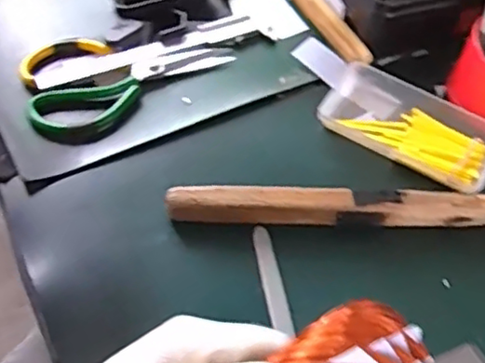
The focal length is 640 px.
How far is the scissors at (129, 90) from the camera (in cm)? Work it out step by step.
Edge pixels: (27, 119), (235, 59)
True size across the view: about 19.9 cm
Apparent size = sqrt((235 - 27)^2 + (119 - 59)^2) = 216 px
Distance from the camera = focal length * true size / apparent size = 640 * 19.9 / 216 = 59.0 cm
